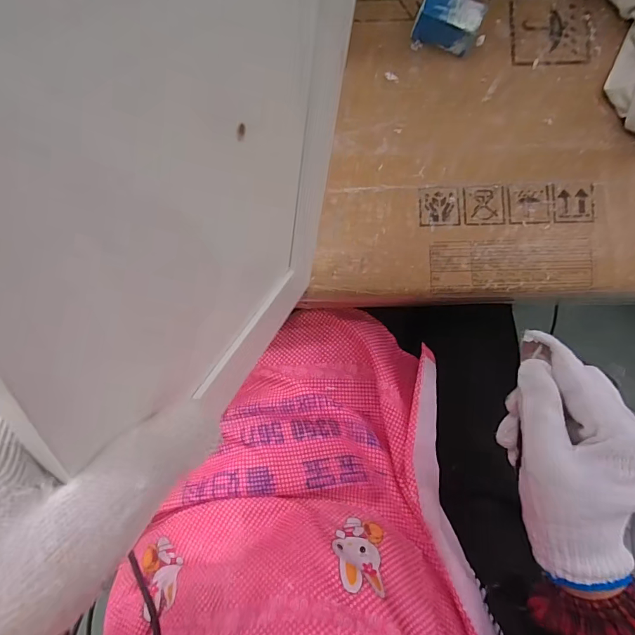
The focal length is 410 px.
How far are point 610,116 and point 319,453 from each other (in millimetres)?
365

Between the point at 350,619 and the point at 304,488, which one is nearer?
the point at 350,619

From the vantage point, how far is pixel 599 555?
9.08 inches

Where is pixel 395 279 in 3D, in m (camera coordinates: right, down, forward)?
(0.062, -0.029, 0.328)

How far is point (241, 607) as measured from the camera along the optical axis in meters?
0.260

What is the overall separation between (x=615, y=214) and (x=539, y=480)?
22.8 cm

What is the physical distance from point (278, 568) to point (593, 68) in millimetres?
454

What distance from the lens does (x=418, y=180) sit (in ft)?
1.104

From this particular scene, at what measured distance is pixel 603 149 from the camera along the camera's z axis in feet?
1.113

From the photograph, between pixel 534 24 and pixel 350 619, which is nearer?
pixel 350 619

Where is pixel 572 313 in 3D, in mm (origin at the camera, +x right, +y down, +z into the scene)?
(700, -7, 1138)

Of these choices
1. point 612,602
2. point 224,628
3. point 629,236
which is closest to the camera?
point 612,602

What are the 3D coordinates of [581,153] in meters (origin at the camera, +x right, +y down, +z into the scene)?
(0.210, -0.130, 0.339)

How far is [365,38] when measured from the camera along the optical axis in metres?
0.344

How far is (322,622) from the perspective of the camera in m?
0.238

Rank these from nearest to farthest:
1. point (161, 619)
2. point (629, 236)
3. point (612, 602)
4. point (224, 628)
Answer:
point (612, 602) < point (224, 628) < point (161, 619) < point (629, 236)

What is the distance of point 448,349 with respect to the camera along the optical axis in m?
0.441

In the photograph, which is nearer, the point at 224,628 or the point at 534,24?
the point at 224,628

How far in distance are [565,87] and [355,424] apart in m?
0.321

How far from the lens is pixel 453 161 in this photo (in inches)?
13.34

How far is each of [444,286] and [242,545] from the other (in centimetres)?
26.2

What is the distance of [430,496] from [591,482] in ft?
0.379

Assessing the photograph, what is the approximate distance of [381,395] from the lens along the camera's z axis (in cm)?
35.5
